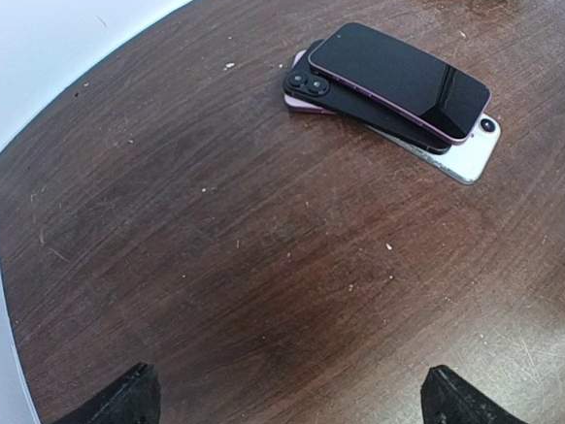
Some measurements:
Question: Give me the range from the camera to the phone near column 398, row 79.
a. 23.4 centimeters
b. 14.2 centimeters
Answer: a. 23.4 centimeters

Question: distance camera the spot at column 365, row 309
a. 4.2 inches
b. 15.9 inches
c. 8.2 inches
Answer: c. 8.2 inches

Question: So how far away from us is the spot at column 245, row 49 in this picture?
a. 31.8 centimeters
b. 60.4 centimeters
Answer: a. 31.8 centimeters

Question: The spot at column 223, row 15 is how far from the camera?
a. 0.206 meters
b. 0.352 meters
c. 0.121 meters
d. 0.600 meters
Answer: b. 0.352 meters

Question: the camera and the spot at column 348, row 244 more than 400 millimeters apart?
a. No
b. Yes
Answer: a. No

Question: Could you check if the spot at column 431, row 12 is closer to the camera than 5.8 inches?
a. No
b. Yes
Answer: a. No

